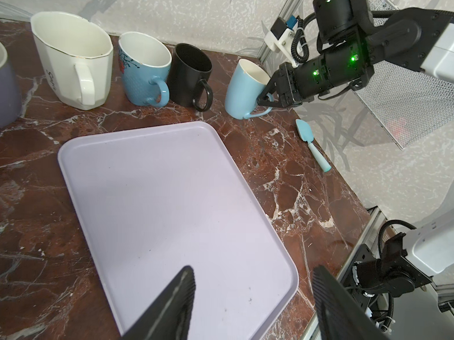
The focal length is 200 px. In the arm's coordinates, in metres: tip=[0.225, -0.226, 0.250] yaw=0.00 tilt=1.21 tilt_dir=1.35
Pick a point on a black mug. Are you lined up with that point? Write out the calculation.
Black mug: pixel (186, 88)
Going straight down, the gripper lands at: (159, 315)
Gap right in the image ≈ -0.059 m (measured in the arm's xy plane; from this camera angle, the point appears right of the landing spot)
Gap up in the image ≈ 0.368 m
Image right, in the arm's axes = (cos(yaw), sin(yaw)) = (cos(0.00), sin(0.00)) = (1.000, 0.000)
Image up, in the arm's axes = (-sin(yaw), cos(yaw)) = (0.000, 1.000)
Move = gap right · image right + gap up · image up = -0.059 · (1.000, 0.000) + 0.368 · (0.000, 1.000) = (-0.059, 0.368) m
Goal = tip + move = (0.225, -0.226) + (-0.059, 0.368) = (0.166, 0.142) m
Distance to move = √((-0.059)² + 0.368²) = 0.373 m
Lined up (within 0.02 m)? 0.373 ≥ 0.02, so no
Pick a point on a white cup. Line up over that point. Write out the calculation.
White cup: pixel (73, 44)
Going straight down, the gripper lands at: (159, 315)
Gap right in the image ≈ -0.226 m
Gap up in the image ≈ 0.305 m
Image right, in the arm's axes = (cos(yaw), sin(yaw)) = (cos(0.00), sin(0.00)) = (1.000, 0.000)
Image up, in the arm's axes = (-sin(yaw), cos(yaw)) = (0.000, 1.000)
Move = gap right · image right + gap up · image up = -0.226 · (1.000, 0.000) + 0.305 · (0.000, 1.000) = (-0.226, 0.305) m
Goal = tip + move = (0.225, -0.226) + (-0.226, 0.305) = (-0.001, 0.079) m
Distance to move = √((-0.226)² + 0.305²) = 0.380 m
Lined up already (within 0.02 m)? 0.380 ≥ 0.02, so no
